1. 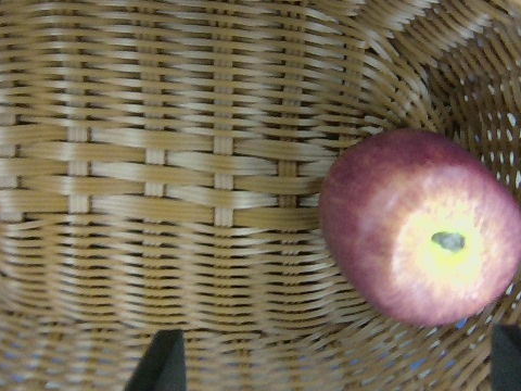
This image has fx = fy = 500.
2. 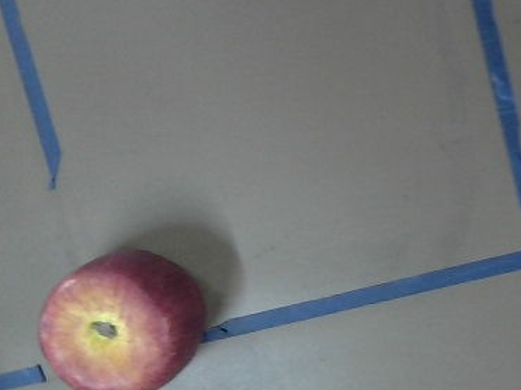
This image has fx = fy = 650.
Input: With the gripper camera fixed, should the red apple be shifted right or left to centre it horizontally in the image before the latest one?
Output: left
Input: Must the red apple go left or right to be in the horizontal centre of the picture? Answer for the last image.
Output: right
